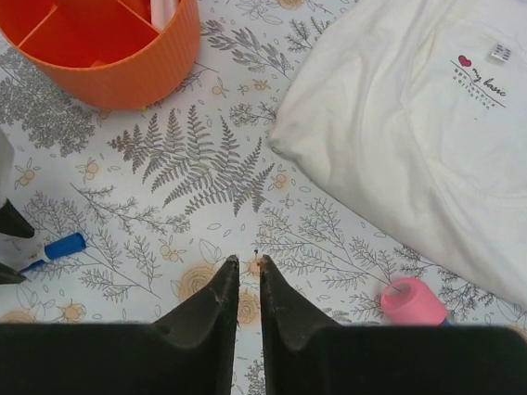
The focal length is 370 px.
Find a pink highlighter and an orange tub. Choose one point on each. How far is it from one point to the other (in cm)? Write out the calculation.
Pink highlighter: at (409, 302), depth: about 28.5 cm
Orange tub: at (94, 41), depth: about 29.7 cm
Difference in the image plane: about 33.1 cm
Depth difference = 29.7 - 28.5 = 1.2 cm
Straight-line distance = sqrt(difference in the image plane^2 + depth difference^2) = sqrt(33.1^2 + 1.2^2) = 33.1 cm
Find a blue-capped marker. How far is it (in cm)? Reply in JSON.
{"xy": [72, 244], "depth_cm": 32.2}
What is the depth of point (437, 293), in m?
0.33
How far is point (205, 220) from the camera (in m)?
0.34
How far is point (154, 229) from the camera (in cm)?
33.5
